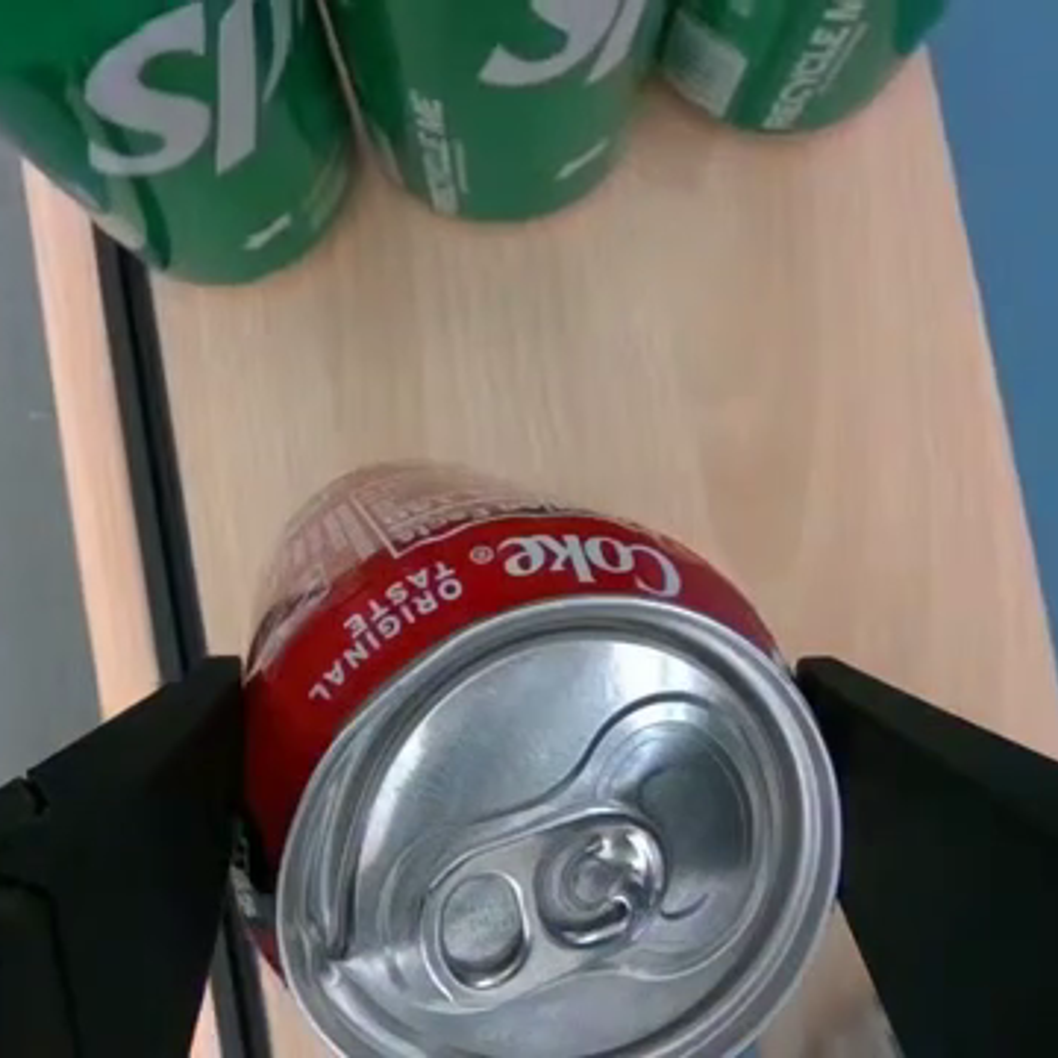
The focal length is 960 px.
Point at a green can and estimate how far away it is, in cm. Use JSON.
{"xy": [495, 83], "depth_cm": 16.1}
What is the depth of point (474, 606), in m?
0.082
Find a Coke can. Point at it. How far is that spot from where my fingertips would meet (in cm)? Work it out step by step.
Where the fingertips would meet: at (523, 703), depth ~ 11.0 cm
Coke can: at (533, 880), depth ~ 8.2 cm
Ahead = object depth - fingertip depth = 8.2 - 11.0 = -2.8 cm
Right of the fingertips ~ -0.2 cm
Down from the fingertips ~ 1.1 cm
Straight-line distance = sqrt(ahead**2 + right**2 + down**2) = sqrt((-2.8)**2 + (-0.2)**2 + 1.1**2) = 3.0 cm
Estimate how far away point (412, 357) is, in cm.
22.8
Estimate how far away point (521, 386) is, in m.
0.225
